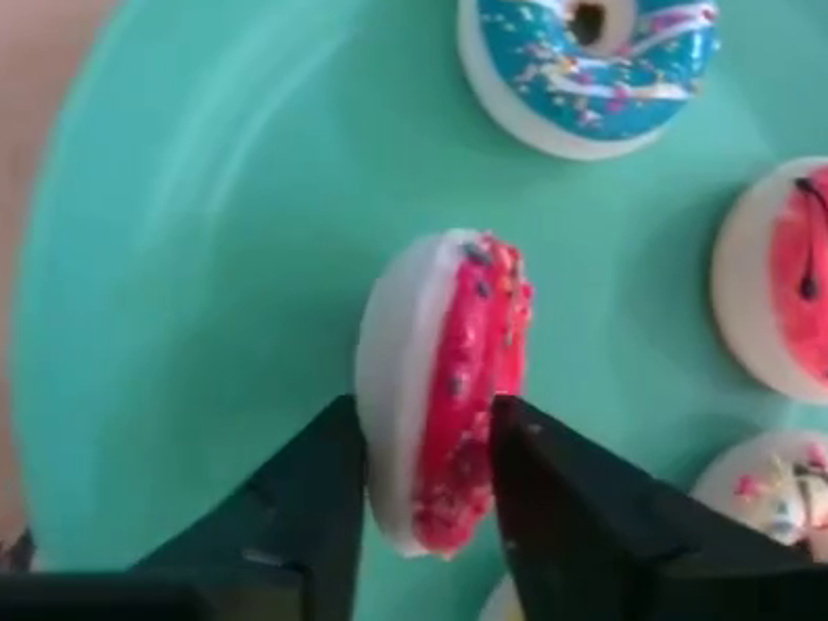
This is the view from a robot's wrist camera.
Query: In a mirror-image copy of this photo, is the blue donut at pixel 588,30 to the right or left of the small red-iced donut at pixel 444,383?
Result: Left.
Query: Which way, rightward or leftward in the camera's view, must the small red-iced donut at pixel 444,383 be slid to knock into the blue donut at pixel 588,30?
Result: Rightward.
